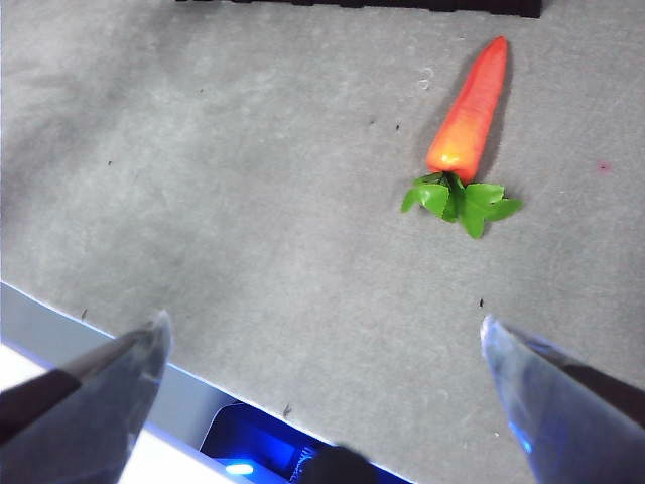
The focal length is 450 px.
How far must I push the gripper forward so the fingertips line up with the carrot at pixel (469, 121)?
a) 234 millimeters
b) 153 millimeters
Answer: a) 234 millimeters
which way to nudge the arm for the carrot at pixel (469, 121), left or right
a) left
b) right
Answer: b) right
